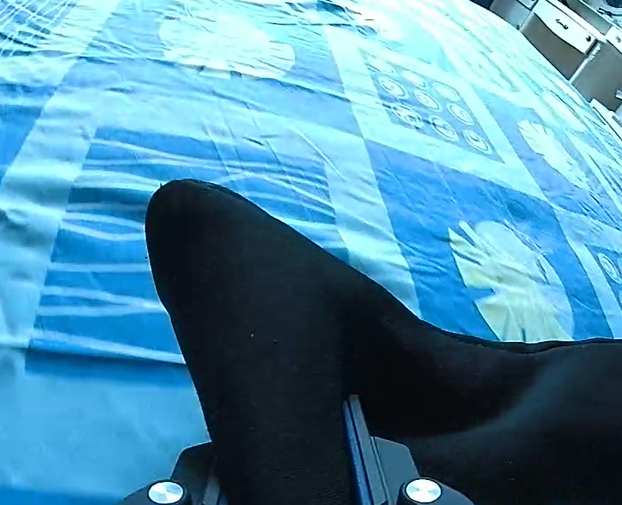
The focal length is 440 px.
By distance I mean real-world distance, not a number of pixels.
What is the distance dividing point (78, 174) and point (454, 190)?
10.40 inches

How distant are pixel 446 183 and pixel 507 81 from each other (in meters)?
0.472

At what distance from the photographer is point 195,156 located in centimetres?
24.1

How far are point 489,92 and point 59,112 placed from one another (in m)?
0.549

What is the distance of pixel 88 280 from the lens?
0.550ft

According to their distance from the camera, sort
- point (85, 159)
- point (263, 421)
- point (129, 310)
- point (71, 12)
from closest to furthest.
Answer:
point (263, 421) → point (129, 310) → point (85, 159) → point (71, 12)

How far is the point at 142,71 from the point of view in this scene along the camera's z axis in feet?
0.928

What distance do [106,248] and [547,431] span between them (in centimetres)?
19.6

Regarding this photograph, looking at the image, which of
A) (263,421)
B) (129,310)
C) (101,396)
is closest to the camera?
(263,421)

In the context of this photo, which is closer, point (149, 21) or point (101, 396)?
point (101, 396)

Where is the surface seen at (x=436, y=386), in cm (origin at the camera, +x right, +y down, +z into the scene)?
(4.3, 4.4, 13.9)

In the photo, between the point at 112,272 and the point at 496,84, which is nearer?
the point at 112,272

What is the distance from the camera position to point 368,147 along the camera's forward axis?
0.318m

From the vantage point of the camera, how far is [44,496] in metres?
0.109

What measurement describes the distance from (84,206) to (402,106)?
307mm

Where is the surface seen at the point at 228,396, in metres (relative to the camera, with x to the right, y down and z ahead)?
(-0.018, 0.031, 0.090)

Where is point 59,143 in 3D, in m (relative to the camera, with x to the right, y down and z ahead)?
(-0.138, -0.064, 0.211)

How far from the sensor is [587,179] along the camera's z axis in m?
0.526

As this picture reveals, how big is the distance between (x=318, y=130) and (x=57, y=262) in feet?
0.664

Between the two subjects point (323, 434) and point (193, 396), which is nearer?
point (323, 434)

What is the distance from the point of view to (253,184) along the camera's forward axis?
0.242 m

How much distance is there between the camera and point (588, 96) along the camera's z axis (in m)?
1.884

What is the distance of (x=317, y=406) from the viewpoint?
0.296 ft
